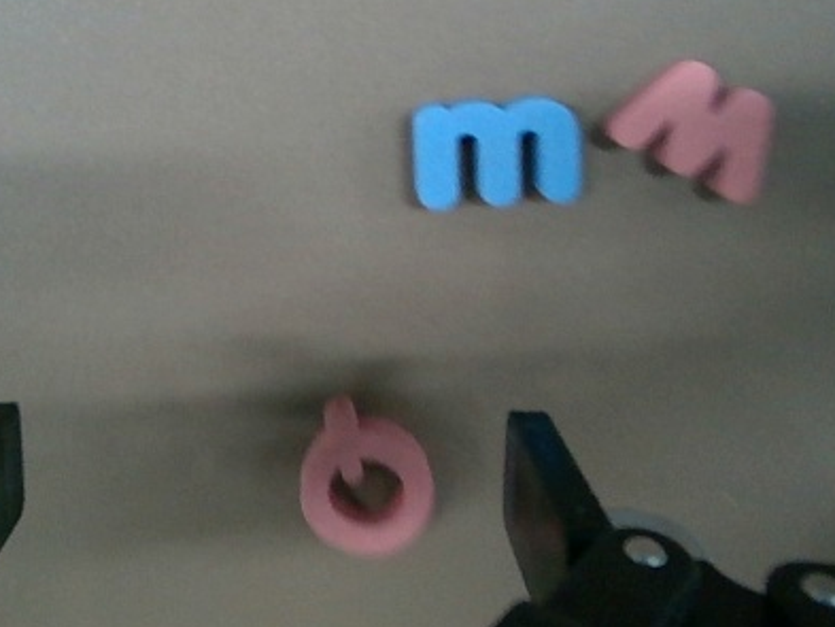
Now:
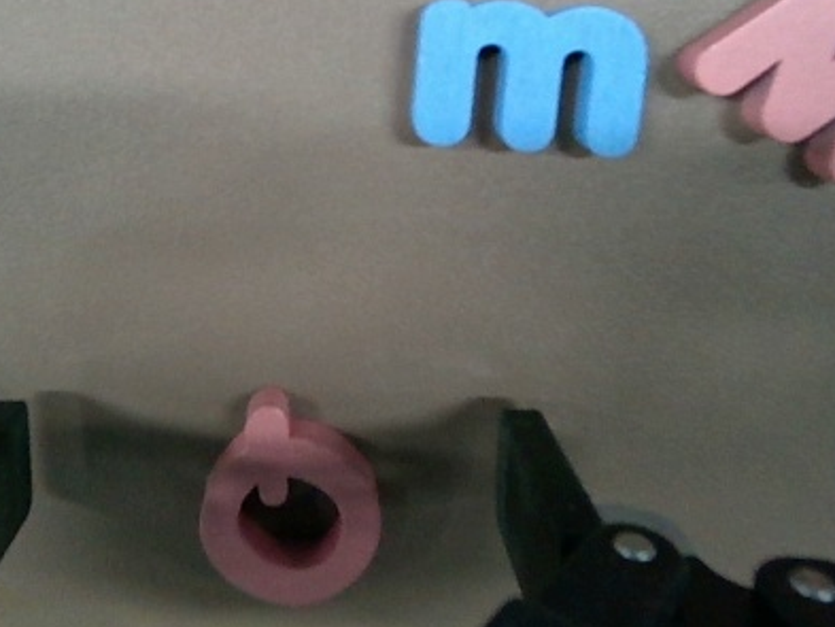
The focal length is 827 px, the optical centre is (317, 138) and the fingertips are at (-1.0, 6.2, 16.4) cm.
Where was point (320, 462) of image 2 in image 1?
[383, 445]
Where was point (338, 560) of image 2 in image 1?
[406, 515]
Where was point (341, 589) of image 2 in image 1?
[410, 535]
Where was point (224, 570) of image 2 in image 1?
[318, 531]
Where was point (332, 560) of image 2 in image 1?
[402, 516]
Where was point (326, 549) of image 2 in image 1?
[396, 508]
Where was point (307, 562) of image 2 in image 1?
[383, 519]
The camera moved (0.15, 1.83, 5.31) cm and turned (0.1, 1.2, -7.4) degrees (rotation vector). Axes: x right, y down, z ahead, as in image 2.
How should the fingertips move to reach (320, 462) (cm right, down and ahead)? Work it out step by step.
Match in image 1: (383, 445)
Lens distortion: small, but the point shifts too little to triangulate reliably
Depth: about 14.1 cm
Right of the camera = (x - centre x) * depth / focal length = (320 - 317) * 14.1 / 827 = 0.1 cm
Down from the camera = (y - centre y) * depth / focal length = (462 - 138) * 14.1 / 827 = 5.5 cm
From the fingertips = (right, down, depth) - fingertips = (0.1, 5.5, 14.1) - (-1.0, 6.2, 16.4) = (1.1, -0.7, -2.3) cm
If I closed now, would that point be between the fingertips? yes
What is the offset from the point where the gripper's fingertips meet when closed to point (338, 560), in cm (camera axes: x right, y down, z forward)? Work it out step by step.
Match in image 1: (406, 515)
Lens distortion: small
With the camera's turn undone = (406, 515) rotated by (-0.1, -1.2, 7.4) degrees = (339, 523)
Shift in y = 523 - 560 = -37 px
Pixels from centre = 523 - 138 = 385 px
Depth = (focal length * move down - pixels from centre * move ahead) / shift = (827 * 1.83 - 385 * 5.31) / (-37) = (1513.41 - 2044.35) / (-37) = -530.94 / (-37) = 14.3 cm
Right of the camera = (x - centre x) * depth / focal length = (338 - 317) * 14.3 / 827 = 0.4 cm
Down from the camera = (y - centre y) * depth / focal length = (560 - 138) * 14.3 / 827 = 7.3 cm
From the fingertips = (right, down, depth) - fingertips = (0.4, 7.3, 14.3) - (-1.0, 6.2, 16.4) = (1.4, 1.1, -2.1) cm
If I closed now, would that point be between the fingertips? yes
